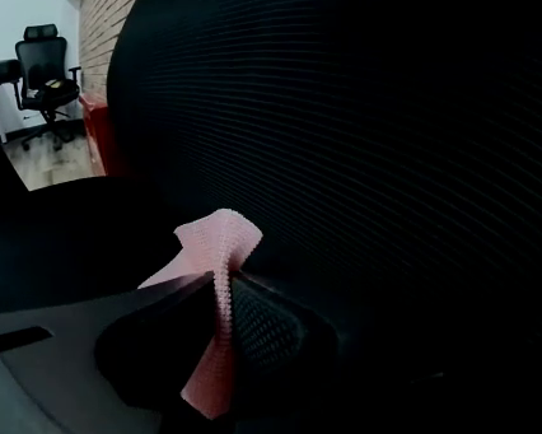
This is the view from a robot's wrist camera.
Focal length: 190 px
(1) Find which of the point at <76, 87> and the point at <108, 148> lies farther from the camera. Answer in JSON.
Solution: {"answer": "point at <76, 87>"}
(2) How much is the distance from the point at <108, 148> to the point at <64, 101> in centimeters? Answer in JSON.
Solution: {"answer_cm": 158.3}
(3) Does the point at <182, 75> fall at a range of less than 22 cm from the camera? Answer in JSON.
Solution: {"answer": true}
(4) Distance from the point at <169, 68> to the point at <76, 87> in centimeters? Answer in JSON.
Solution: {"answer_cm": 199.7}
